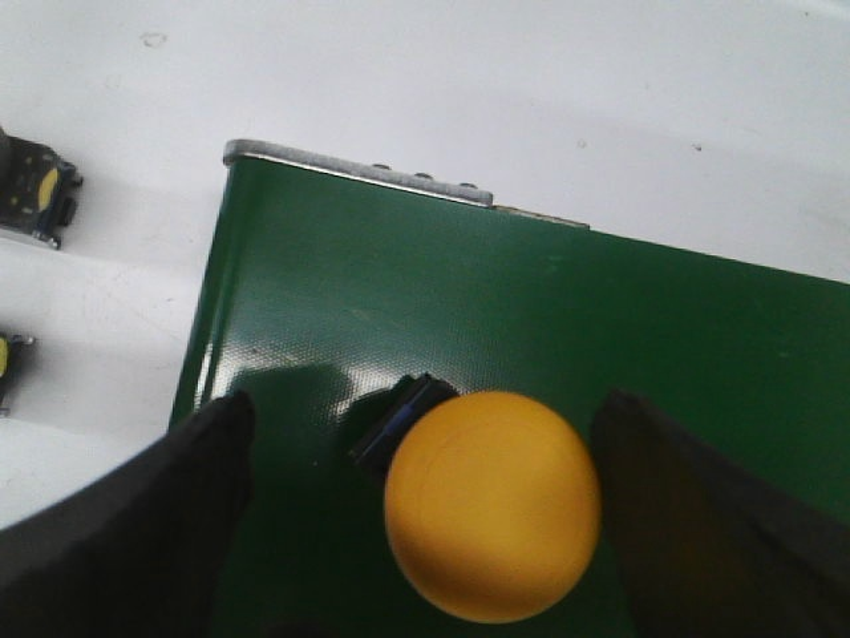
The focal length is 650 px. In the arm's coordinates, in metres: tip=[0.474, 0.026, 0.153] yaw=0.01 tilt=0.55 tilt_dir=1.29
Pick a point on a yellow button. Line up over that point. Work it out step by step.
Yellow button: pixel (492, 492)
Spot straight below the gripper: (423, 478)
Error right in the image: about 0.010 m
Error up in the image: about -0.001 m
Image right, in the arm's axes = (cos(yaw), sin(yaw)) = (cos(0.01), sin(0.01)) = (1.000, 0.010)
Image up, in the arm's axes = (-sin(yaw), cos(yaw)) = (-0.010, 1.000)
Move = error right * image right + error up * image up = 0.010 * (1.000, 0.010) + (-0.001) * (-0.010, 1.000) = (0.010, -0.001) m
Goal = tip + move = (0.474, 0.026) + (0.010, -0.001) = (0.484, 0.025) m
Length of the move = sqrt(0.010^2 + (-0.001)^2) = 0.010 m
Lined up before moving (within 0.02 m)? 0.010 < 0.02, so yes
